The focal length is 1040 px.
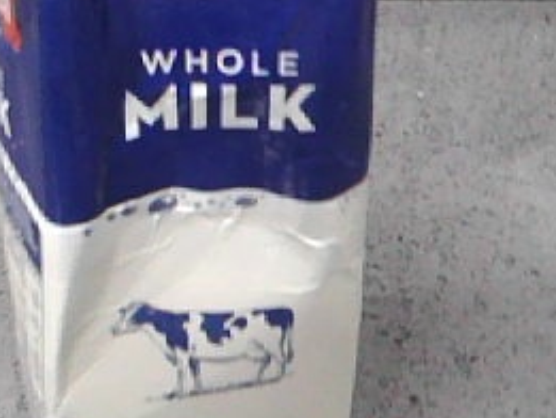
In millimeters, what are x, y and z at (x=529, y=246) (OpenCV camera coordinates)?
(87, 13, 368)

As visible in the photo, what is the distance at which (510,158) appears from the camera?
40.6cm

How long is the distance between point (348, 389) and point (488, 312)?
0.350 ft

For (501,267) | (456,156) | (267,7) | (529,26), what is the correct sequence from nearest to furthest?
(267,7) → (501,267) → (456,156) → (529,26)

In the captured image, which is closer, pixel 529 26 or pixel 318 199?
pixel 318 199

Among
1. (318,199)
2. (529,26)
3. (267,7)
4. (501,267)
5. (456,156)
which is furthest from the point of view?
(529,26)

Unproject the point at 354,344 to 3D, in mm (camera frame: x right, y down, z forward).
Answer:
(17, 31, 240)

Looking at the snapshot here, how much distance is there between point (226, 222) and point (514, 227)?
193mm

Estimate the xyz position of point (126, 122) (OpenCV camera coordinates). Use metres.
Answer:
(-0.027, -0.016, 0.187)

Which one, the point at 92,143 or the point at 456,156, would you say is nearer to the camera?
the point at 92,143

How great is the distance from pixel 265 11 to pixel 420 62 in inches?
11.39

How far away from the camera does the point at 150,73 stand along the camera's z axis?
0.604 feet

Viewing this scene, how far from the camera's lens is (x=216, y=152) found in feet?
0.643

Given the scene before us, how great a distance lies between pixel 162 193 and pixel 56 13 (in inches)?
1.75

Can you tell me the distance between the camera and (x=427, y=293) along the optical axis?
348 millimetres

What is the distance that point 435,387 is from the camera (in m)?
0.317

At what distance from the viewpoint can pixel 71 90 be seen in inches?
7.00

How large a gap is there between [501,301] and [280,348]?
138 millimetres

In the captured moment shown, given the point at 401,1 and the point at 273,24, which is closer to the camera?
the point at 273,24

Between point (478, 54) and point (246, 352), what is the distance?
276 mm

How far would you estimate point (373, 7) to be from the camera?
18.6cm

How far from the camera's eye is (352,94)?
19.4 cm

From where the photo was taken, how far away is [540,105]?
0.435 m
